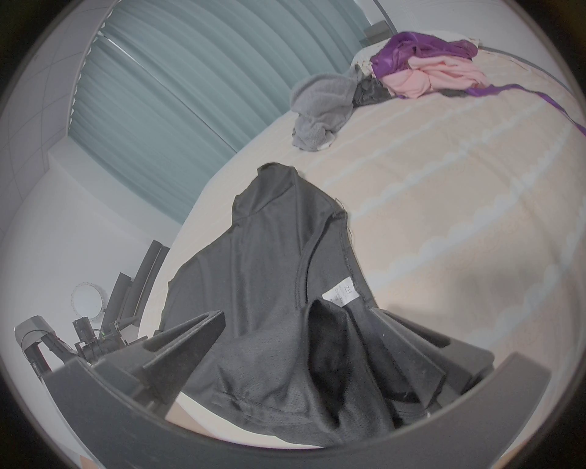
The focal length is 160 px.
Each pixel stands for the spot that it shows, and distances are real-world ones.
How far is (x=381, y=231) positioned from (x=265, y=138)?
0.819 m

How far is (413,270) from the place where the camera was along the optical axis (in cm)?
10.4

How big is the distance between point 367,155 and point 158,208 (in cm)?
279.9

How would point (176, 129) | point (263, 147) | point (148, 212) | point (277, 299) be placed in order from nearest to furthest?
point (277, 299)
point (263, 147)
point (176, 129)
point (148, 212)

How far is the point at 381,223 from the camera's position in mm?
142

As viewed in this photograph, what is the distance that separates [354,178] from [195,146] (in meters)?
1.841

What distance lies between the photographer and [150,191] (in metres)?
1.713

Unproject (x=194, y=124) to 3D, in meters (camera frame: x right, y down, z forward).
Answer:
(-0.972, -1.093, 1.210)

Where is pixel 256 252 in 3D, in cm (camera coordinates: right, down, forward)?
(-5.4, 2.6, 23.1)

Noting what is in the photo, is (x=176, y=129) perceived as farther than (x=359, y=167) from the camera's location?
Yes

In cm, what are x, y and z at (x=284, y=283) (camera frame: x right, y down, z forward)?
(-0.9, 5.4, 17.1)

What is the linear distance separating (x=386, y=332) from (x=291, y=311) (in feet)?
0.321

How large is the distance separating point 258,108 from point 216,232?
1.353 meters

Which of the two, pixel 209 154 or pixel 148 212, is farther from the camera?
pixel 148 212

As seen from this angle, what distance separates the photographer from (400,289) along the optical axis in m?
0.104

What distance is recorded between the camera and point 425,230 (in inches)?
4.35

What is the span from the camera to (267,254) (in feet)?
0.698

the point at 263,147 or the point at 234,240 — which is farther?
the point at 263,147

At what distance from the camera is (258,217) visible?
0.278 metres

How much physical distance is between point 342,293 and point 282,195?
0.188 m

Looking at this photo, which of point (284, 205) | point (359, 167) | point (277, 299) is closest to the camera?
point (277, 299)

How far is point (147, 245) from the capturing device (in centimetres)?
172.0

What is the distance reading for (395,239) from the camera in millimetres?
126
